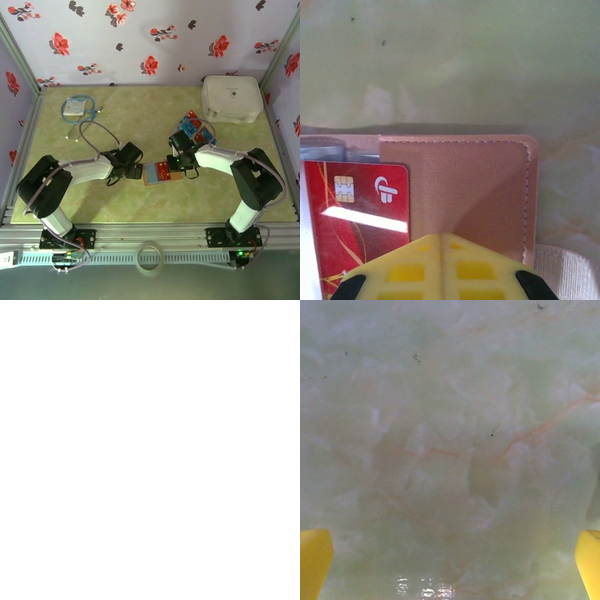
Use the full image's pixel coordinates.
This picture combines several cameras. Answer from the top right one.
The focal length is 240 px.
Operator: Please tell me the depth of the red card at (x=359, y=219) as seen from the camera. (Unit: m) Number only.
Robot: 0.099
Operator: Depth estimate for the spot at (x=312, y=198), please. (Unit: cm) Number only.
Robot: 10.2
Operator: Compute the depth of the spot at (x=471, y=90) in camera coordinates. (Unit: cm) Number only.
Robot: 9.1
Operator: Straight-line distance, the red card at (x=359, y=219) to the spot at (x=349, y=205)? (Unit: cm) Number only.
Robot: 0.7
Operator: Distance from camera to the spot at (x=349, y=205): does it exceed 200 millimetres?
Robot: no
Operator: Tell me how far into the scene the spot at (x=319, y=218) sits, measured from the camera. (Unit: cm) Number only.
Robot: 10.3
